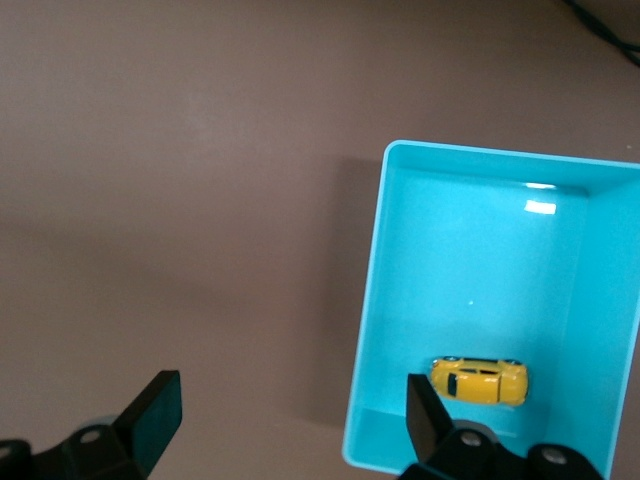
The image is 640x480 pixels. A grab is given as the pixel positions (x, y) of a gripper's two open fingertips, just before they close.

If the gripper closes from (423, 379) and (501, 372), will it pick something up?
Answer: No

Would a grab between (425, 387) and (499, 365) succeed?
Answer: No

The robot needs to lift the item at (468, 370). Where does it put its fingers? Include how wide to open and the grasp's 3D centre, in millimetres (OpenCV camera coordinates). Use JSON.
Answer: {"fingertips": [[473, 404], [478, 351]], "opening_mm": 64, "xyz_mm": [179, 159, 449]}

